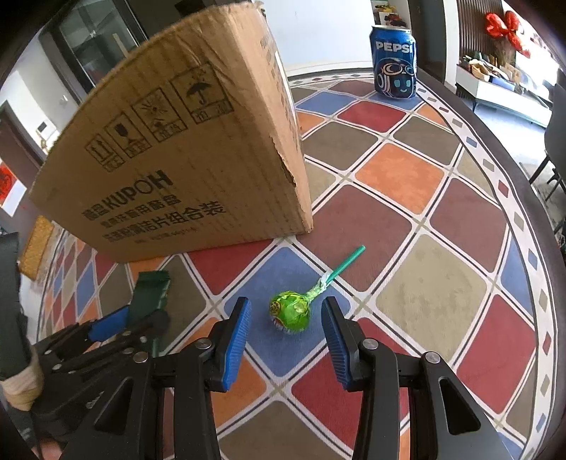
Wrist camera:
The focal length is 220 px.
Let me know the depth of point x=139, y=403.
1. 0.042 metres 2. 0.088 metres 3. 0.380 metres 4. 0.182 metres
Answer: 1
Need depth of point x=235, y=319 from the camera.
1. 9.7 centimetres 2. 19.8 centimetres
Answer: 1
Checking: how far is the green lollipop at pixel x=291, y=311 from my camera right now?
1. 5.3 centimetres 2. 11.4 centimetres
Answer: 2
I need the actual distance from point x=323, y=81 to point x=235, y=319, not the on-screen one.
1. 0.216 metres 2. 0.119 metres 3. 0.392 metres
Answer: 3
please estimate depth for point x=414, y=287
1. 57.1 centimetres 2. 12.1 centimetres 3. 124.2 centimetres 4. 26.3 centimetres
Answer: 2
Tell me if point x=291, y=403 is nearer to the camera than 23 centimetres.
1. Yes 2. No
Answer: 1
